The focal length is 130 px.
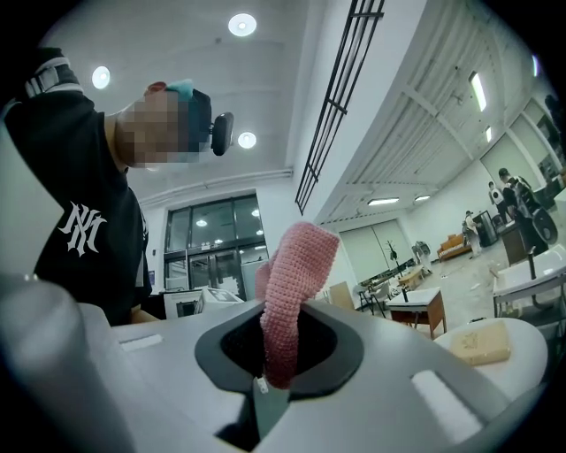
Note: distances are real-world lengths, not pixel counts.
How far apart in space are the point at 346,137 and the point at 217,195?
13.869 ft

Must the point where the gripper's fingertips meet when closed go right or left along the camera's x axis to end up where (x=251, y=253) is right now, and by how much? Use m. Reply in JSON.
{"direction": "left", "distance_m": 0.936}

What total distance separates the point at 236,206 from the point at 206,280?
261.0cm

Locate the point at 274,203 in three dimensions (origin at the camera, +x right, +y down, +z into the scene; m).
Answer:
(-0.260, -0.937, 4.495)

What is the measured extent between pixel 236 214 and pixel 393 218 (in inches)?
262.24

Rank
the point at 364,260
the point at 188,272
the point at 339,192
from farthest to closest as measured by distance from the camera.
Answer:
the point at 364,260
the point at 188,272
the point at 339,192

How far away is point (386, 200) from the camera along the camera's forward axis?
2.891 m

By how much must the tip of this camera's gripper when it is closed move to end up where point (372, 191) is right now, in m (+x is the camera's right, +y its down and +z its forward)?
(2.076, -0.946, 2.552)

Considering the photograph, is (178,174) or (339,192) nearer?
(339,192)

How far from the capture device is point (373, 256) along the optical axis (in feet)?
14.020

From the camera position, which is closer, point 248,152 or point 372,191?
point 372,191

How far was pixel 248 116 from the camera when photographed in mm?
3004

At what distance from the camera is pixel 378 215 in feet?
16.005

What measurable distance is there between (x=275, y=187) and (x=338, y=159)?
3.165 meters

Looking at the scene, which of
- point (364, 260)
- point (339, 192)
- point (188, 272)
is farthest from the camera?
point (364, 260)

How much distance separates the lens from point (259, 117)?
3.092 metres

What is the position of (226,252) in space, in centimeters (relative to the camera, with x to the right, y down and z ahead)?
(-170.9, 68.1, 393.3)

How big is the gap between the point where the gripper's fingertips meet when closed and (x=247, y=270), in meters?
4.024

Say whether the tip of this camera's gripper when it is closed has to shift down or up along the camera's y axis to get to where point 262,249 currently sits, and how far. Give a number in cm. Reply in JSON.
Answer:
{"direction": "down", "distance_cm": 55.2}

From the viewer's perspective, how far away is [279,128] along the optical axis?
351.2 centimetres

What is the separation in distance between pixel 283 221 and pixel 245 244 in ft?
4.603

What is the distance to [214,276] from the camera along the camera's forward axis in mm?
3589

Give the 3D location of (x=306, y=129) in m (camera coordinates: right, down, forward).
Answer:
(0.634, -2.647, 2.994)

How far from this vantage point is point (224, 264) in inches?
149.37

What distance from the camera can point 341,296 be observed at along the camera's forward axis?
11.369 ft

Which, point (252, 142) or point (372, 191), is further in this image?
point (252, 142)

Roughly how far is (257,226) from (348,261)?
10.343 feet
